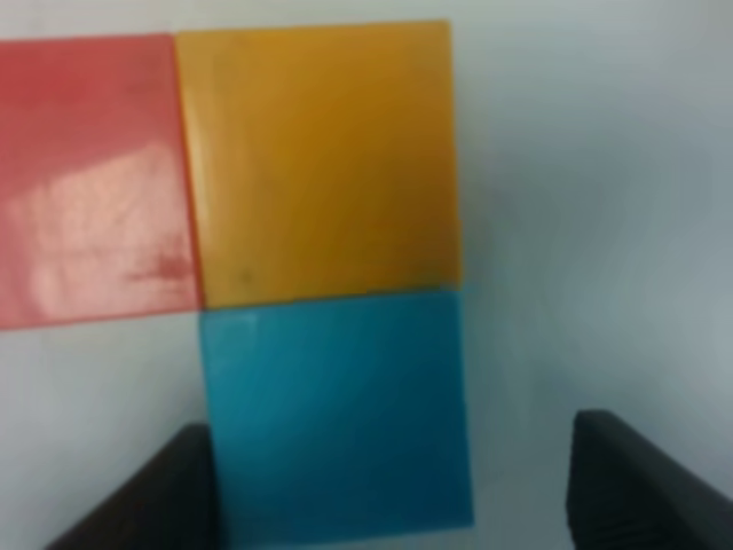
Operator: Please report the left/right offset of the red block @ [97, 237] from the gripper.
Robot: Left 4.6 cm.
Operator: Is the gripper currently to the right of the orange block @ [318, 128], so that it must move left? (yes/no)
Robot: Yes.
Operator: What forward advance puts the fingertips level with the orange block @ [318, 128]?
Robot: 0.9 cm.
